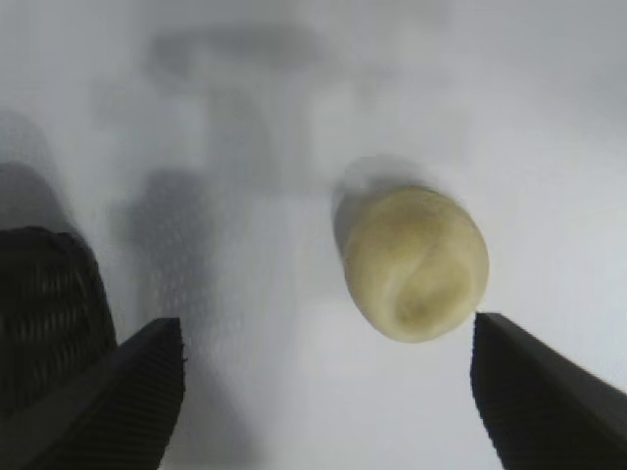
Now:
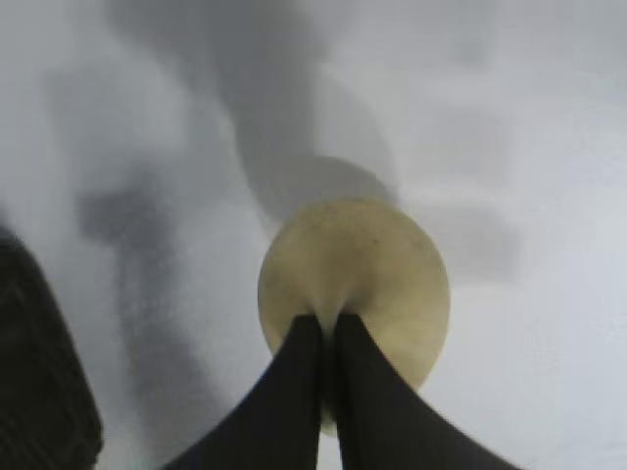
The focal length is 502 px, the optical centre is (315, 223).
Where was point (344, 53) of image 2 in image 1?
[368, 86]
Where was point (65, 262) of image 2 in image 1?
[107, 259]
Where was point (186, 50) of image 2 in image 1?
[233, 78]
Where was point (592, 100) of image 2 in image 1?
[577, 134]
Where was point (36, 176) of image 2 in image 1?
[90, 181]
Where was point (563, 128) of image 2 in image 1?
[552, 157]
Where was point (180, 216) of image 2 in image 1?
[216, 221]
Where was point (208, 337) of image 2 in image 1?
[232, 331]
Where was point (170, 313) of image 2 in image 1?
[200, 308]
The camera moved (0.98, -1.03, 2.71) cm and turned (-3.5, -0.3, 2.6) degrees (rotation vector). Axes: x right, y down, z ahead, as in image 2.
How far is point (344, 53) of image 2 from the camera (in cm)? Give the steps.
In image 1: (368, 86)
Lens distortion: small
With the camera's turn undone = (368, 86) rotated by (3.5, 0.3, -2.6) degrees = (365, 50)
Disparity in x = 365 − 344 = 21 px
Pixels from centre = 365 − 315 = 50 px
Depth = (focal length × move right − pixels from centre × move ahead) / disparity = (502 × 0.98 − 50 × 2.71) / 21 = (491.96 − 135.5) / 21 = 356.46 / 21 = 17.0 cm
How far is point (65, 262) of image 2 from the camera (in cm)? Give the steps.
In image 1: (107, 259)
Lens distortion: small
With the camera's turn undone = (107, 259) rotated by (3.5, 0.3, -2.6) degrees = (112, 238)
Disparity in x = 112 − 65 = 47 px
Pixels from centre = 112 − 315 = -203 px
Depth = (focal length × move right − pixels from centre × move ahead) / disparity = (502 × 0.98 − (-203) × 2.71) / 47 = (491.96 − (-550.13)) / 47 = 1042.09 / 47 = 22.2 cm
